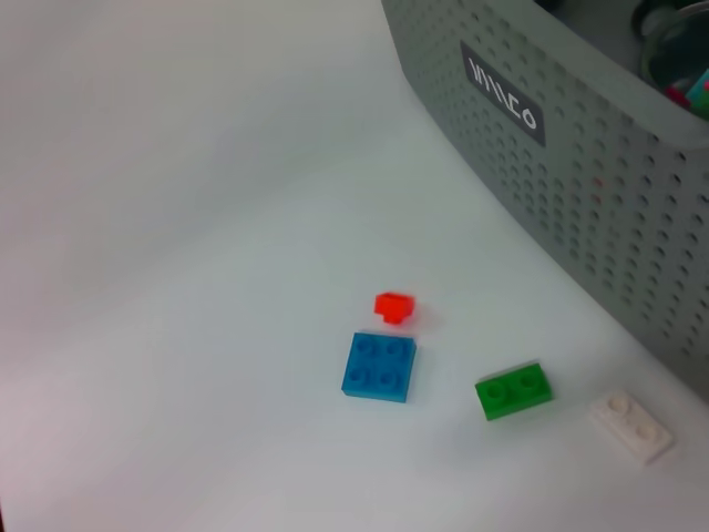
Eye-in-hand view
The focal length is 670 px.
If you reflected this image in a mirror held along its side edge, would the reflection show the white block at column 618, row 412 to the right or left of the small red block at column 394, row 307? left
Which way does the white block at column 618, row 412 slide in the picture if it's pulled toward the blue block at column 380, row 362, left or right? left
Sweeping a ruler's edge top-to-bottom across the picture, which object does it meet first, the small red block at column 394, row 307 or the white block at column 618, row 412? the small red block
